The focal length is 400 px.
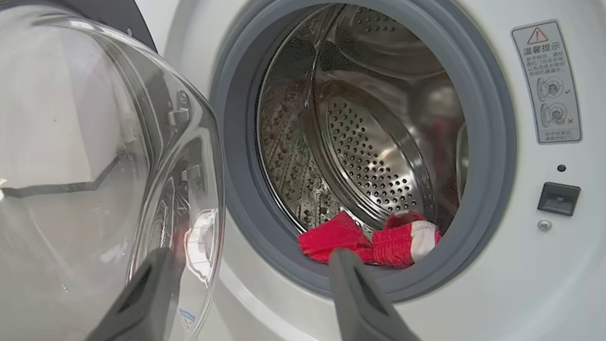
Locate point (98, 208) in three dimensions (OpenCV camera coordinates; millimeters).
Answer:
(-128, 23, 229)

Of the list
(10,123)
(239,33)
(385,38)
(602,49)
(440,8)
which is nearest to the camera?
(10,123)

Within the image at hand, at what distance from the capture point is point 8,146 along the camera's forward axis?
7.34 inches

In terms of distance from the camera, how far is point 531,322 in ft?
1.067

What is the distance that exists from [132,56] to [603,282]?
351 millimetres

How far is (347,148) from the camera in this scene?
2.468 feet

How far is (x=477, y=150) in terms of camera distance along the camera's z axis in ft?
1.047

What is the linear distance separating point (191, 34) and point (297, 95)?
0.286 metres

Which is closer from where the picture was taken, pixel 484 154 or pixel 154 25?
pixel 484 154

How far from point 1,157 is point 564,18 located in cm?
34.0

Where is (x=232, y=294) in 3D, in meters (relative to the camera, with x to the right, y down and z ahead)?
(-0.095, 0.170, 0.517)

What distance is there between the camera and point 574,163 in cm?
29.1

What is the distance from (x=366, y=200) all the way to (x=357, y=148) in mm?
98

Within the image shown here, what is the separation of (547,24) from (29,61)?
32.0 cm

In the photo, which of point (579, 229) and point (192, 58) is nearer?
point (579, 229)

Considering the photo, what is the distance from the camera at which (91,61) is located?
240 mm

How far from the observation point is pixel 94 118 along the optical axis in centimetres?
23.4

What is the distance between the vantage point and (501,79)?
0.989 ft

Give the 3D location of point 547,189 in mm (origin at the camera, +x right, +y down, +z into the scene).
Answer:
(170, 14, 303)

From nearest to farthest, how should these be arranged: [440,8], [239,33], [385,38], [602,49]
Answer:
[602,49], [440,8], [239,33], [385,38]

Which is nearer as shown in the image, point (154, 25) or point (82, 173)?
point (82, 173)

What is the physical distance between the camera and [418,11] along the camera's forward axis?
1.026 ft

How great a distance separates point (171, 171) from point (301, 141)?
1.506 ft
